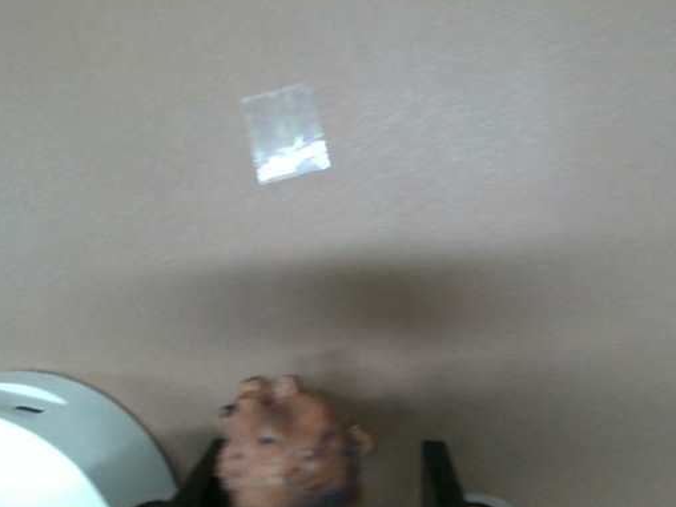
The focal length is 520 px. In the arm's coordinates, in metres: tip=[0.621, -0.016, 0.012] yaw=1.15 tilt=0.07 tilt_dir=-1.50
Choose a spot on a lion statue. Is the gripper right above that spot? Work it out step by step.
Lion statue: pixel (292, 467)
Going straight down, the gripper lands at: (328, 465)
Gap right in the image ~ -0.003 m
Gap up in the image ~ 0.019 m
Image right, in the arm's axes = (cos(yaw), sin(yaw)) = (cos(1.15), sin(1.15)) = (0.408, 0.913)
Image up, in the arm's axes = (-sin(yaw), cos(yaw)) = (-0.913, 0.408)
Move = gap right * image right + gap up * image up = -0.003 * (0.408, 0.913) + 0.019 * (-0.913, 0.408) = (-0.019, 0.005) m
New position = tip + move = (0.621, -0.016) + (-0.019, 0.005) = (0.602, -0.011) m
Length of the move = sqrt((-0.019)**2 + 0.005**2) = 0.01965 m
Lined up (within 0.02 m)? 0.01965 < 0.02, so yes
